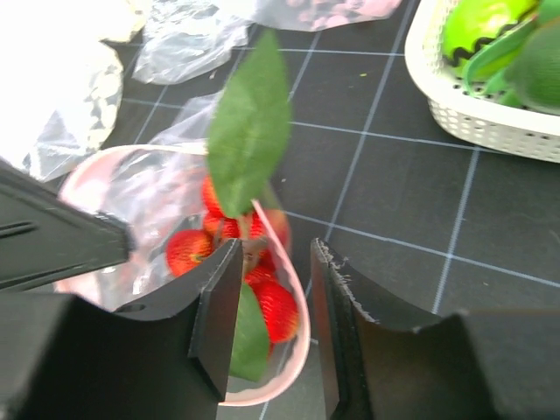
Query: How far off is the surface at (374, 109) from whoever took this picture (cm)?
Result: 37.2 centimetres
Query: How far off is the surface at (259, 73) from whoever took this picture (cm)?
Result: 17.2 centimetres
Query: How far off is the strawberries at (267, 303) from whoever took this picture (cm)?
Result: 19.9 centimetres
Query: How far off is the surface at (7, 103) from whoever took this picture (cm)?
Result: 57.2 centimetres
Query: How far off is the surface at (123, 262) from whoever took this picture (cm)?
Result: 14.5 centimetres
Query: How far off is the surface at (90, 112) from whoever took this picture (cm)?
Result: 47.4 centimetres
